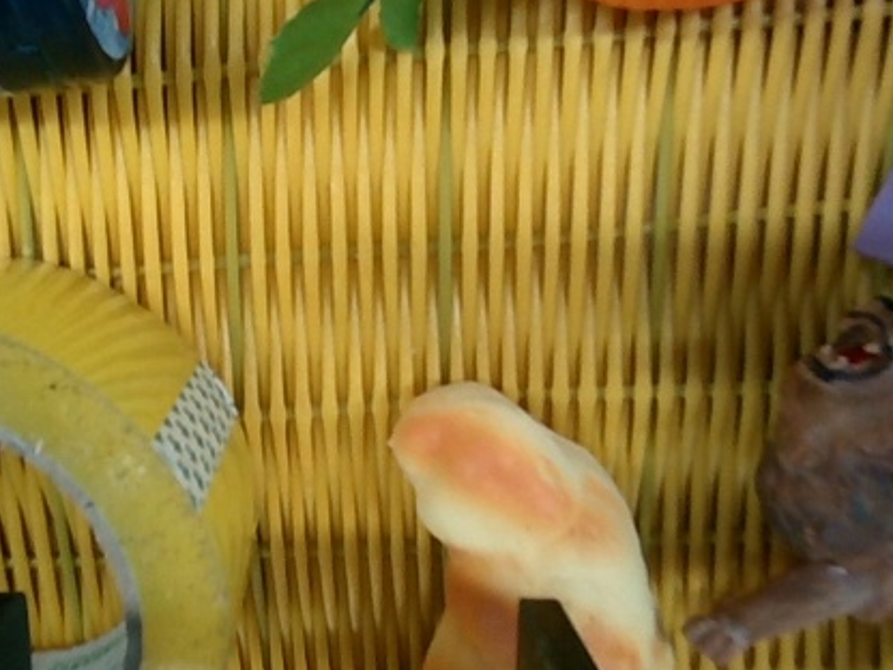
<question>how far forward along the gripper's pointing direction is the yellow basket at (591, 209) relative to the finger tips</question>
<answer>1.6 centimeters in the pointing direction.</answer>
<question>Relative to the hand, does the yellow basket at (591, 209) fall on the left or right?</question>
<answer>Hmm, right.</answer>
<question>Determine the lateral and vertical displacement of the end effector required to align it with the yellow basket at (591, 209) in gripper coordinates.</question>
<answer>Aligning the claw with the yellow basket at (591, 209) in the end effector's frame takes 6.4 centimeters to the right and 8.0 centimeters up.</answer>
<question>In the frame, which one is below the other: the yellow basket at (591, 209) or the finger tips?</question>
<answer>In the frame, the finger tips are below the yellow basket at (591, 209).</answer>
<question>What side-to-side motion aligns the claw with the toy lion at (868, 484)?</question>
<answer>10.7 centimeters to the right to line up with the toy lion at (868, 484).</answer>
